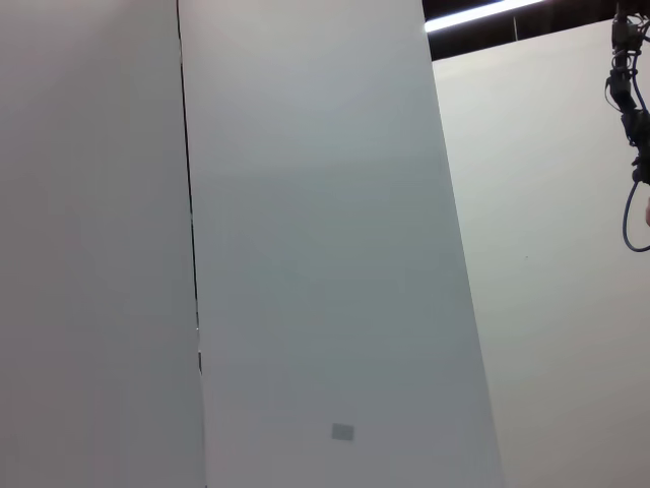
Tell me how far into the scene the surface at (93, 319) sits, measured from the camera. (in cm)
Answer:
Somewhere near 70 centimetres.
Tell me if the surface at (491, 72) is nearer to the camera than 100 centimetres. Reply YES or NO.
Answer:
NO
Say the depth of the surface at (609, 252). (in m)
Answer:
I'd say 2.25 metres.
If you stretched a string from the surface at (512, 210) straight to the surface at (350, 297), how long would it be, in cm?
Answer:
Around 181 centimetres, point to point.
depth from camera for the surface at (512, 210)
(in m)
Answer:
The camera is 2.52 metres from the surface at (512, 210).
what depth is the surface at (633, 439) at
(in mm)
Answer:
About 2045 millimetres from the camera.
